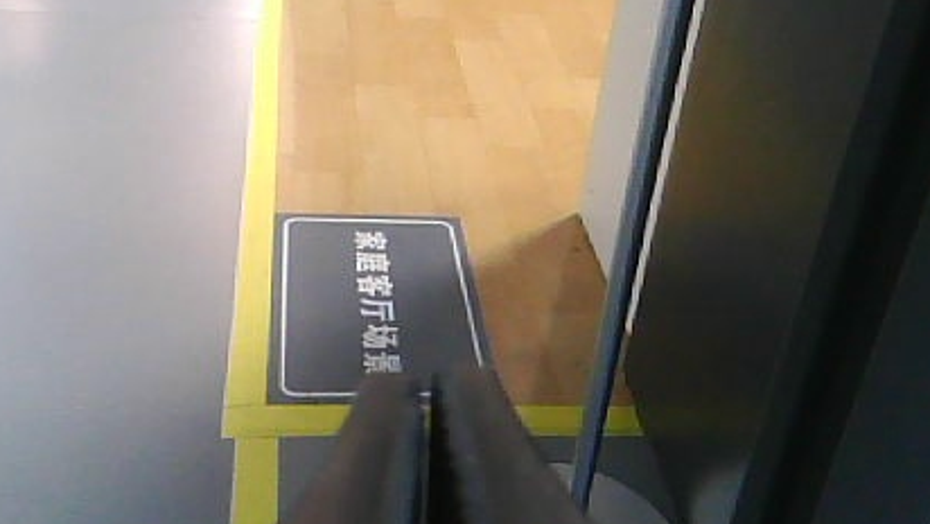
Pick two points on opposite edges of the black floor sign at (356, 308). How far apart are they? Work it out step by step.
True size ~ 30.3 cm
Endpoints: (274, 308), (477, 308)
Size in pixels = 477 - 274 = 203 px
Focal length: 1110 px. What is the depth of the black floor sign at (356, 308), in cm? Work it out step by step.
Distance from the camera = focal length * true size / size in pixels = 1110 * 30.3 / 203 = 165.7 cm
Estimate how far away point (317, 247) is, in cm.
178.2
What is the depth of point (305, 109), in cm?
220.4
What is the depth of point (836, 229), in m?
0.37
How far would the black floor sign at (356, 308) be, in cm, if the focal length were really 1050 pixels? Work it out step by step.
Distance from the camera = focal length * true size / size in pixels = 1050 * 30.3 / 203 = 156.7 cm
